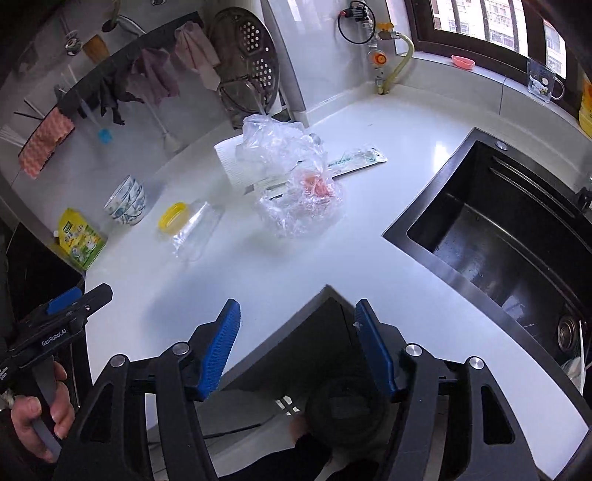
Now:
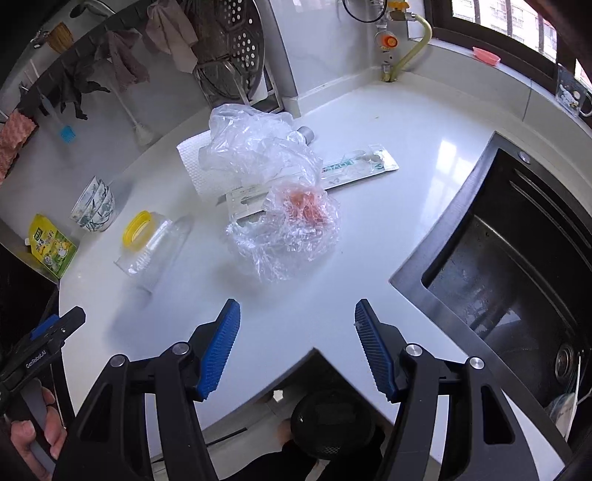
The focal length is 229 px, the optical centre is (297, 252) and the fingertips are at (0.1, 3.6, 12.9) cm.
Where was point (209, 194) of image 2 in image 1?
[240, 183]
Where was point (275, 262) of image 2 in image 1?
[296, 220]
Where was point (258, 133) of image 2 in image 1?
[280, 135]
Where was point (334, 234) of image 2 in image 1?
[338, 203]
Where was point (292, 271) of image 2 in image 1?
[309, 227]
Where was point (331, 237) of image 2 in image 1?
[336, 204]
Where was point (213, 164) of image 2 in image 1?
[247, 157]
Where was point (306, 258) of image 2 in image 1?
[319, 216]
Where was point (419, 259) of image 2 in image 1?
[406, 221]
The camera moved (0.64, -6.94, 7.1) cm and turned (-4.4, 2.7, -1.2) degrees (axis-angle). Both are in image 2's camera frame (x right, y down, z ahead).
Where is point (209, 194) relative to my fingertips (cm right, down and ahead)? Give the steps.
In image 1: (240, 183)
Lens distortion: small
Without the rotation = (240, 183) rotated by (4.4, -2.7, 1.2) degrees = (228, 161)
Parallax in y = 161 − 194 = -33 px
Pixels from centre = 161 − 252 = -91 px
Depth = (focal length × move down − pixels from centre × move ahead) ÷ parallax = (229 × (-6.94) − (-91) × 7.1) ÷ (-33) = (-1589.26 − (-646.1)) ÷ (-33) = -943.16 ÷ (-33) = 28.6 cm
Right of the camera ≈ -11.8 cm
Down from the camera ≈ -7.9 cm
Offset = (right, down, depth) − fingertips = (-11.8, -7.9, 28.6) − (0.1, 3.6, 12.9) = (-11.9, -11.5, 15.7) cm
Would the fingertips close on that exact spot? no
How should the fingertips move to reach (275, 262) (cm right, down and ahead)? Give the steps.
In image 1: (296, 220)
Lens distortion: small
Without the rotation = (296, 220) rotated by (4.4, -2.7, 1.2) degrees = (286, 202)
Parallax in y = 202 − 262 = -60 px
Pixels from centre = 202 − 252 = -50 px
Depth = (focal length × move down − pixels from centre × move ahead) ÷ parallax = (229 × (-6.94) − (-50) × 7.1) ÷ (-60) = (-1589.26 − (-355)) ÷ (-60) = -1234.26 ÷ (-60) = 20.6 cm
Right of the camera = (x − centre x) × depth ÷ focal length = (275 − 297) × 20.6 ÷ 229 = -2.0 cm
Down from the camera = (y − centre y) × depth ÷ focal length = (262 − 252) × 20.6 ÷ 229 = 0.9 cm
Offset = (right, down, depth) − fingertips = (-2.0, 0.9, 20.6) − (0.1, 3.6, 12.9) = (-2.1, -2.7, 7.7) cm
Would the fingertips close on that exact spot? no
